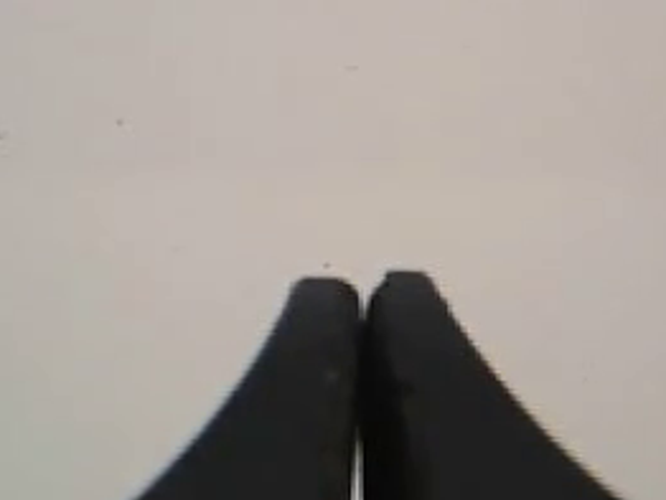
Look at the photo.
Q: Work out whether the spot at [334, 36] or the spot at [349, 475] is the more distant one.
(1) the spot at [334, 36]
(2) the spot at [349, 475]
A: (1) the spot at [334, 36]
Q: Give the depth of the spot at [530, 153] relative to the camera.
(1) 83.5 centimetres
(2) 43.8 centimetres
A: (2) 43.8 centimetres
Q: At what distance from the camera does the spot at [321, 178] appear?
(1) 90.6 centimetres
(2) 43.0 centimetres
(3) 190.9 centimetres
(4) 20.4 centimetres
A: (2) 43.0 centimetres
